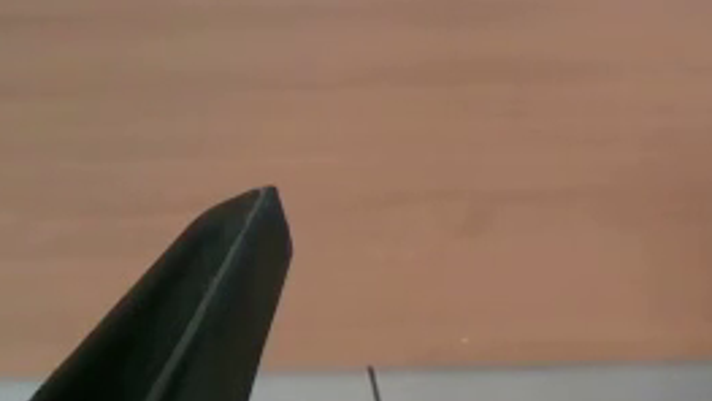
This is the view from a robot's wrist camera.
Operator: how far away is the spot at 632,261 from the spot at 466,307
Use inches. Just the number.
Robot: 3.5
Operator: Camera distance of the spot at 656,63? Use inches. Just the number.
Robot: 23.3
Operator: Tell me if the spot at 404,204 is farther away than the spot at 648,258. Yes or no?
Robot: yes
